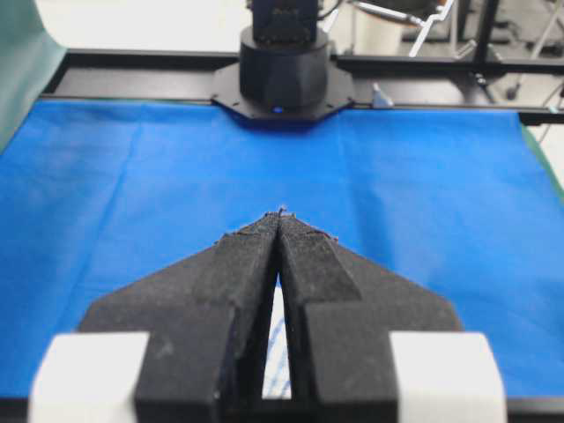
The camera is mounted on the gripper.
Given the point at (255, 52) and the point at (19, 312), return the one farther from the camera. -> The point at (255, 52)
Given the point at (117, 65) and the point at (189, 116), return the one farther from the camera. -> The point at (117, 65)
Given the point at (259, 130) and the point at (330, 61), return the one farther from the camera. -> The point at (330, 61)
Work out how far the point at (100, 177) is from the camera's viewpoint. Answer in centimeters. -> 68.7cm
